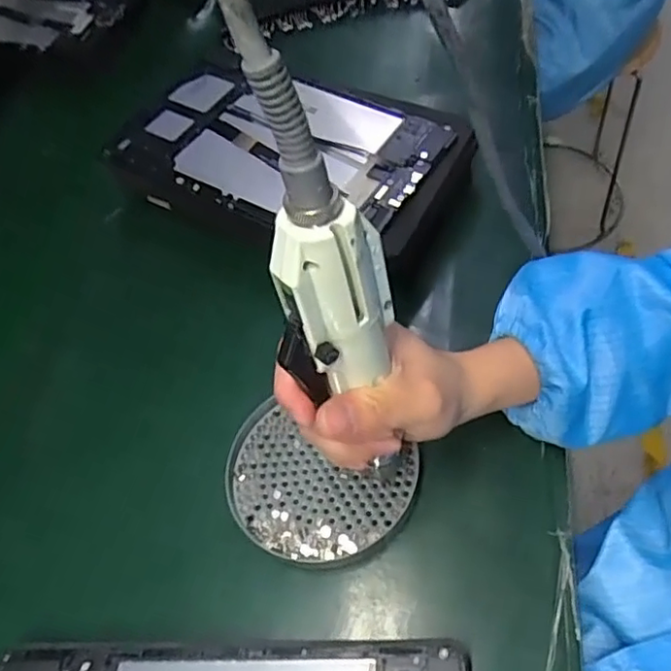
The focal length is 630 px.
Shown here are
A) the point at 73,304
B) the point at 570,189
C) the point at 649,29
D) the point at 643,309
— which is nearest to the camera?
the point at 643,309

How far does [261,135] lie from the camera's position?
0.52 m

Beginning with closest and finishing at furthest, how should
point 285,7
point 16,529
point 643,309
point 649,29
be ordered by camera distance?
1. point 643,309
2. point 16,529
3. point 285,7
4. point 649,29

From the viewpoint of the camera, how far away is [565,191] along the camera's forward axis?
140.6 cm

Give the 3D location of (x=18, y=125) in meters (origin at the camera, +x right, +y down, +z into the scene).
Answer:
(-0.304, -0.206, 0.681)

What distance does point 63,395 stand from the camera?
1.568 ft

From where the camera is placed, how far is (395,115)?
0.50 metres

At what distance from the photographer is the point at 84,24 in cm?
69.0

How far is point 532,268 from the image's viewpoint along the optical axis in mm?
387

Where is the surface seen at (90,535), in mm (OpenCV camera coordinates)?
(-146, 123, 415)

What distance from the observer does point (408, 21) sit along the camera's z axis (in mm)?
664

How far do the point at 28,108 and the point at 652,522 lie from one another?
2.244 ft

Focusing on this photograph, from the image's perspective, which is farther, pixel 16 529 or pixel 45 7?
pixel 45 7

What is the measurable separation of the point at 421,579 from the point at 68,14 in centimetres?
66.7

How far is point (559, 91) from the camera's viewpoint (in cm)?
99.4

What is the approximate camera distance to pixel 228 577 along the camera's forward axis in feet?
1.27

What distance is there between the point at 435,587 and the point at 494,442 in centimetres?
9.6

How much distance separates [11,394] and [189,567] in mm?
197

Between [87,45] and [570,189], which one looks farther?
[570,189]

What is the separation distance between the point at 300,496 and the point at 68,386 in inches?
7.83

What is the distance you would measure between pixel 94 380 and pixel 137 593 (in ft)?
0.52

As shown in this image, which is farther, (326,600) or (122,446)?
(122,446)

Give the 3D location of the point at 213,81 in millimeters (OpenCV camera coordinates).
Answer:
(-99, -215, 557)
